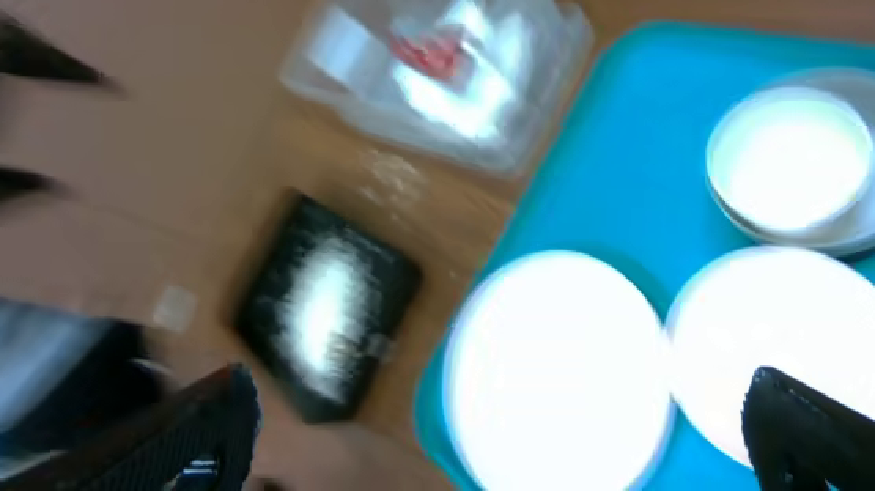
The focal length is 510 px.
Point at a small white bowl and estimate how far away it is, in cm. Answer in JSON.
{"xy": [789, 145], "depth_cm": 26.4}
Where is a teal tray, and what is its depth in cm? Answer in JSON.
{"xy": [617, 202], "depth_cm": 41.3}
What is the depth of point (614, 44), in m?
0.457
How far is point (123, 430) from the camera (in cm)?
6.7
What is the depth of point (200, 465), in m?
0.079
